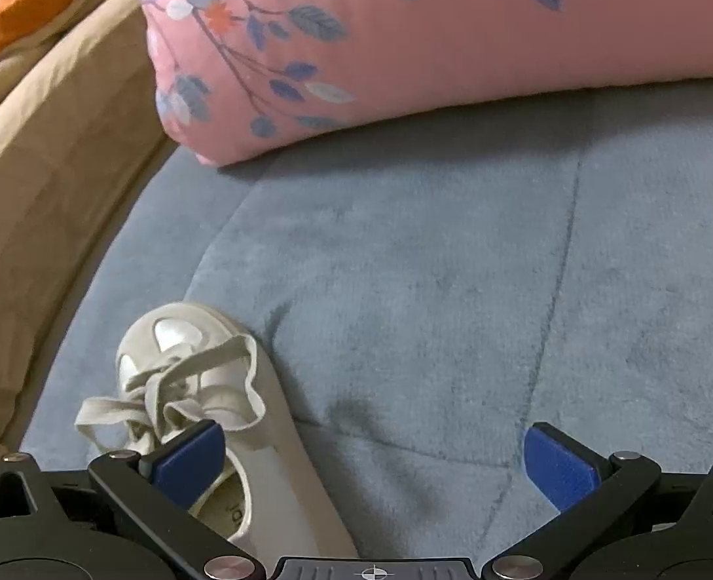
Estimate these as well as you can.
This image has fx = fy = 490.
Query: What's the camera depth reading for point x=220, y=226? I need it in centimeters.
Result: 42.5 centimetres.
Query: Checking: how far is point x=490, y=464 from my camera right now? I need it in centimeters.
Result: 22.6 centimetres.
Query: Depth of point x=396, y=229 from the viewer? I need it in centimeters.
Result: 33.5 centimetres.
